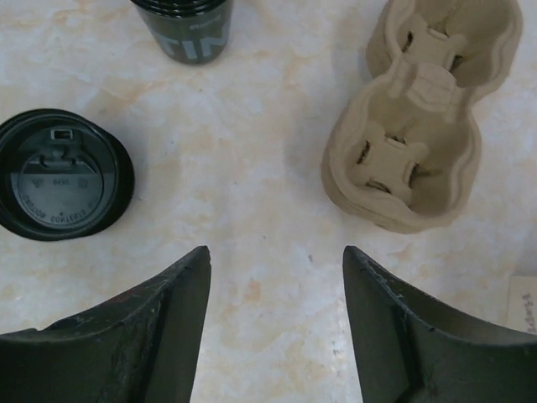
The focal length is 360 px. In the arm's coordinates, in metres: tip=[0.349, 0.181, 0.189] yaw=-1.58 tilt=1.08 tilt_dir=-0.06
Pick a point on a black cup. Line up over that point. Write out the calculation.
Black cup: pixel (188, 23)
Where the gripper would land: (260, 268)
Offset right in the image ≈ -0.057 m
Offset up in the image ≈ 0.163 m
Image right, in the arm's axes = (cos(yaw), sin(yaw)) = (cos(-1.58), sin(-1.58)) = (-0.009, -1.000)
Image up, in the arm's axes = (-sin(yaw), cos(yaw)) = (1.000, -0.009)
Move = offset right · image right + offset up · image up = -0.057 · (-0.009, -1.000) + 0.163 · (1.000, -0.009) = (0.164, 0.056) m
New position = tip + move = (0.349, 0.181) + (0.164, 0.056) = (0.513, 0.237) m
Distance to move = √(0.164² + 0.056²) = 0.173 m
Lined up already (within 0.02 m)? 0.173 ≥ 0.02, so no
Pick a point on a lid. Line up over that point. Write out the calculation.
Lid: pixel (54, 167)
Where the gripper would land: (260, 268)
Offset right in the image ≈ -0.153 m
Offset up in the image ≈ 0.069 m
Image right, in the arm's axes = (cos(yaw), sin(yaw)) = (cos(-1.58), sin(-1.58)) = (-0.009, -1.000)
Image up, in the arm's axes = (-sin(yaw), cos(yaw)) = (1.000, -0.009)
Move = offset right · image right + offset up · image up = -0.153 · (-0.009, -1.000) + 0.069 · (1.000, -0.009) = (0.070, 0.152) m
New position = tip + move = (0.349, 0.181) + (0.070, 0.152) = (0.419, 0.333) m
Distance to move = √(0.070² + 0.152²) = 0.167 m
Lined up already (within 0.02 m)? 0.167 ≥ 0.02, so no
